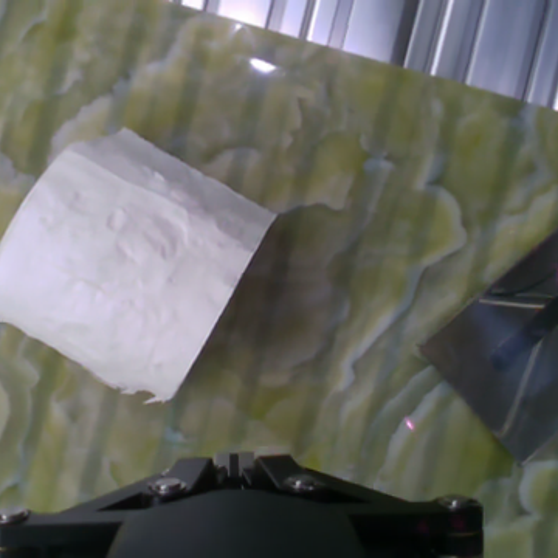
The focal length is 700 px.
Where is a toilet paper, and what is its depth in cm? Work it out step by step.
Location: (130, 241)
Edge pixels: (23, 203), (218, 315)
Apparent size = √((218 − 23)² + (315 − 203)²) = 225 px
Real size ≈ 10.6 cm
Depth = focal length × real size ÷ apparent size = 700 × 10.6 ÷ 225 = 33.0 cm
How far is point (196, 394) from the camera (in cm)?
43.0
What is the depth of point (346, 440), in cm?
43.3
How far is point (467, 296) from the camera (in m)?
0.435
